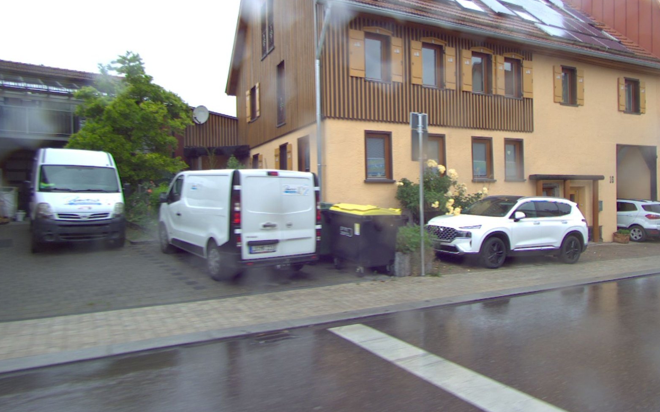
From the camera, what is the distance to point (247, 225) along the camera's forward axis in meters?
7.01

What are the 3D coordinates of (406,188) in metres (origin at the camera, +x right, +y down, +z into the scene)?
(2.08, -0.45, 11.41)

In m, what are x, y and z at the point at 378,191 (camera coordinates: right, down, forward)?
(1.38, -0.42, 11.89)

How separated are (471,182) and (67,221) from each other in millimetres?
11329

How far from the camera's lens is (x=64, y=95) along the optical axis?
15.1m

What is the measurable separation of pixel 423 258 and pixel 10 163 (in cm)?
1826

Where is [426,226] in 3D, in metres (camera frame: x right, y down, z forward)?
(2.40, 0.48, 10.38)

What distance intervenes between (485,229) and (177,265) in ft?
22.3

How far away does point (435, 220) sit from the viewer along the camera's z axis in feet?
33.7

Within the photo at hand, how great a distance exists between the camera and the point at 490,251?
9.77 m

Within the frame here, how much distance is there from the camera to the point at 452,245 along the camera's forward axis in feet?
32.2

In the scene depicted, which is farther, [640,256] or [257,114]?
[257,114]

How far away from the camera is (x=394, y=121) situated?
39.6 feet

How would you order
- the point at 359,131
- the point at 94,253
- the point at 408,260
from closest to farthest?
1. the point at 408,260
2. the point at 94,253
3. the point at 359,131

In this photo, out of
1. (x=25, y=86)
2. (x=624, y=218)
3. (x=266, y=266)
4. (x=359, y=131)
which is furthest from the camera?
(x=624, y=218)

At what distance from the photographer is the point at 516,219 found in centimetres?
1015

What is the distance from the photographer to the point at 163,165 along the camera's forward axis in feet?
49.9

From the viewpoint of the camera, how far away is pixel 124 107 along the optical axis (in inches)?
554

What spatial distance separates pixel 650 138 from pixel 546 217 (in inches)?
454

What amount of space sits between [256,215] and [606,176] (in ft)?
51.4

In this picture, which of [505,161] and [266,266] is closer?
[266,266]

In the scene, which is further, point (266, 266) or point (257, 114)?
point (257, 114)

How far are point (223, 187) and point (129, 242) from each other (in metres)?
5.38
